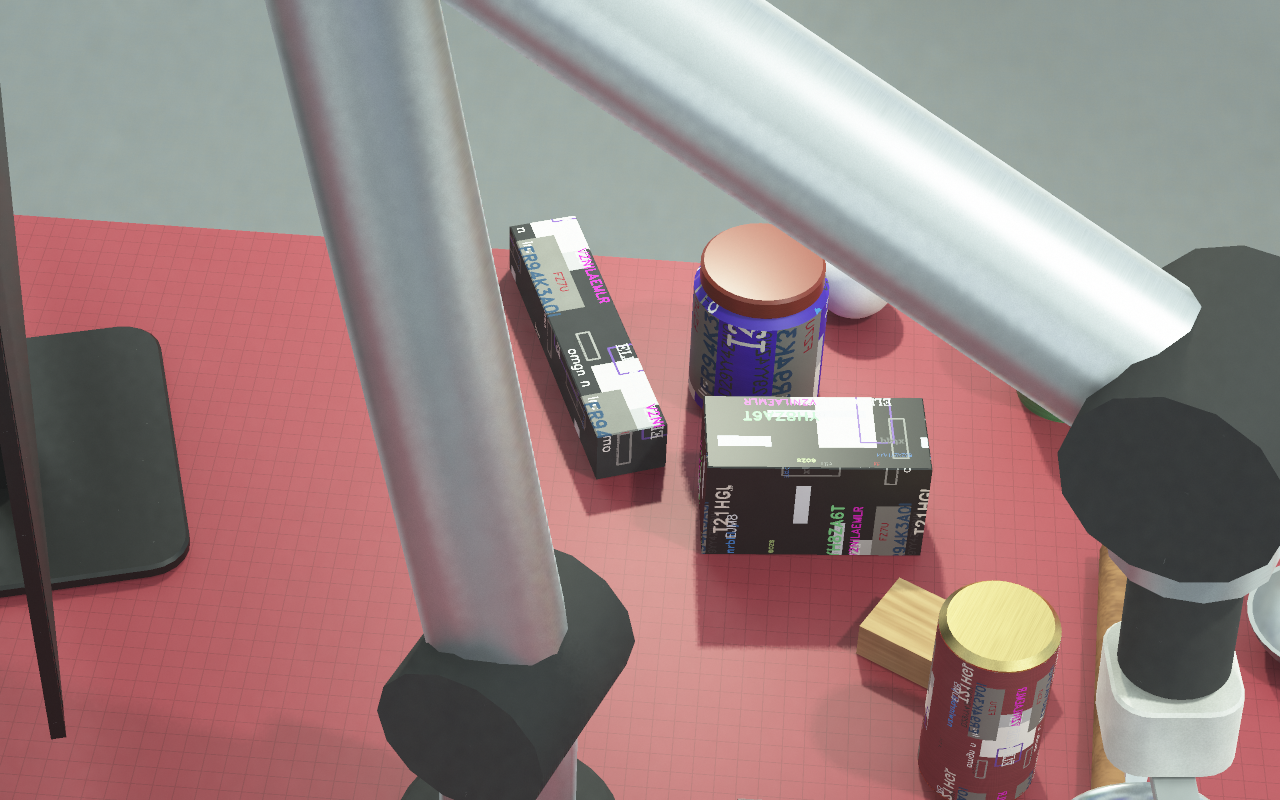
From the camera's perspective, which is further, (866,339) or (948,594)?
(866,339)

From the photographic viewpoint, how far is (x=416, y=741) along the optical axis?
4.613 feet

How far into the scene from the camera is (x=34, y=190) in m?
2.980

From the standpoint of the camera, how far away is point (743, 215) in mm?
2986

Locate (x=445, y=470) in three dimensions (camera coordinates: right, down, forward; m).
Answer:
(-0.089, 0.032, 1.294)

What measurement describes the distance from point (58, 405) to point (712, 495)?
42.2 centimetres

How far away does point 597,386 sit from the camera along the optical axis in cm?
175.5

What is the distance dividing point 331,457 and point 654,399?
0.670 ft

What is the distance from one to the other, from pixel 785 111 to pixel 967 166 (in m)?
0.075

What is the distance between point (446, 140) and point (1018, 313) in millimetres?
265

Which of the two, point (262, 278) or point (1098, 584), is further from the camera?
point (262, 278)

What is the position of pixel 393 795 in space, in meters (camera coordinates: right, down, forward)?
(-0.137, 0.219, 1.562)

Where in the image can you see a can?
(988, 691)

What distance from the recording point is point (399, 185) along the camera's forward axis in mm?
1198

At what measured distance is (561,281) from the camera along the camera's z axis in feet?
5.994

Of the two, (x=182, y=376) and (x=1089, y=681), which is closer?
(x=1089, y=681)

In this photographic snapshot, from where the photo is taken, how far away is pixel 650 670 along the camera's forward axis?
1.635 metres

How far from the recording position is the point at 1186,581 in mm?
1117
